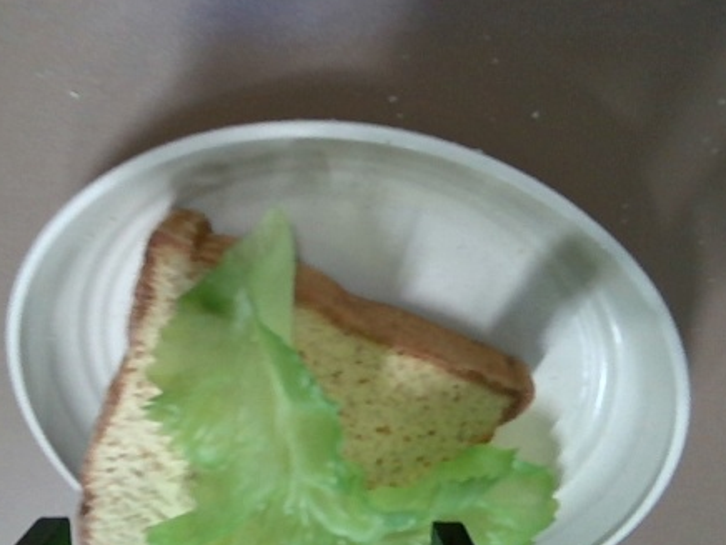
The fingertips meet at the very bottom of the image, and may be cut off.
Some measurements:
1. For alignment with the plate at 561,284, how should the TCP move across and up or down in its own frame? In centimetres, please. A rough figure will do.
right by 8 cm; up by 6 cm
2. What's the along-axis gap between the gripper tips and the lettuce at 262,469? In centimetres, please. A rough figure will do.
2 cm
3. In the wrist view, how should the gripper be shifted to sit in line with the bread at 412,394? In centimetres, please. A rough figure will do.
right by 4 cm; up by 3 cm
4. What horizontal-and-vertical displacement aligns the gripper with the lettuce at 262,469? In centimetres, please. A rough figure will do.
right by 0 cm; up by 1 cm
